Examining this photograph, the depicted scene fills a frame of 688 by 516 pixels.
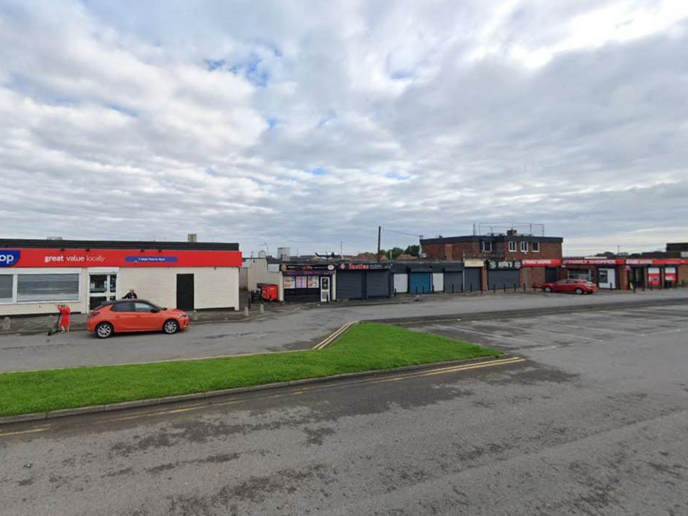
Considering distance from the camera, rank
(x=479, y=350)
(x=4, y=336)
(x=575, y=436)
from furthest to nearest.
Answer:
(x=4, y=336) > (x=479, y=350) > (x=575, y=436)

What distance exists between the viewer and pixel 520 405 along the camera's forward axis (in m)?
7.52

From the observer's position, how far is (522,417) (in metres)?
6.84

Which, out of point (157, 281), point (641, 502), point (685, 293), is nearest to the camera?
point (641, 502)

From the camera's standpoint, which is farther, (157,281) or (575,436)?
(157,281)

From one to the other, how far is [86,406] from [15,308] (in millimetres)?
18984

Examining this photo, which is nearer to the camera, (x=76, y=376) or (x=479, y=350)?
(x=76, y=376)

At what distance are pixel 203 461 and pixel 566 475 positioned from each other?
452cm

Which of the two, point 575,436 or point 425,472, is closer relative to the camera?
point 425,472

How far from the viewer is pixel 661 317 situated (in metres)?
21.4

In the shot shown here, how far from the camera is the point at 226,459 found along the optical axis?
5239 mm

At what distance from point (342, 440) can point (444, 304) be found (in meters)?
24.9

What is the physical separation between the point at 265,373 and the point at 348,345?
440 cm

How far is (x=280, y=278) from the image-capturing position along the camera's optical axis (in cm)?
3151

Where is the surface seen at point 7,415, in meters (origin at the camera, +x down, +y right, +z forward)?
(2.59, -5.50, 6.46)

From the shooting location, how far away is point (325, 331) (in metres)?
16.9

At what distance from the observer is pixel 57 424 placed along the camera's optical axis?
6.40 metres

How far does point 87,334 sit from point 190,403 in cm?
1148

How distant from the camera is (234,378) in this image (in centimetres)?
852

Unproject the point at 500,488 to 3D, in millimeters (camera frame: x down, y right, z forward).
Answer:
(2612, 1766, 4535)

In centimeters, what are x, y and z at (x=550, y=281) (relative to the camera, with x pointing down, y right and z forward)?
(302, 2549, 4970)

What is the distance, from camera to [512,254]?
49.5 meters

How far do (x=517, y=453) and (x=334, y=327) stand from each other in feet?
43.4
